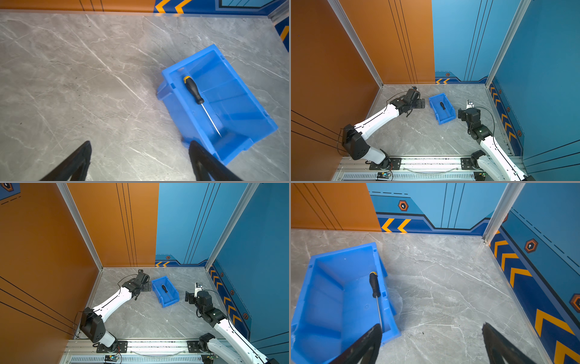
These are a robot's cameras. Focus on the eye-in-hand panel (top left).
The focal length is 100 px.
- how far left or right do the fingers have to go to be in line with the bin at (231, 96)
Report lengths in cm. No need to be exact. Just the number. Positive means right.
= 23
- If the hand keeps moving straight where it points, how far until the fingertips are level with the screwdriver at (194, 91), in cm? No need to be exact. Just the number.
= 20
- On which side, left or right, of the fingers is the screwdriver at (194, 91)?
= right
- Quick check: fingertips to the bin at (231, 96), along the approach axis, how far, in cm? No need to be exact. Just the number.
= 15
